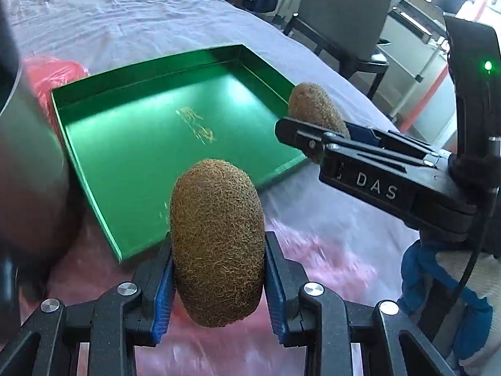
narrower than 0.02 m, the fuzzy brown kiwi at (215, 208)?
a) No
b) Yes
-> a
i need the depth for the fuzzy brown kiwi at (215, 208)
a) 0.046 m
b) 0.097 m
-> b
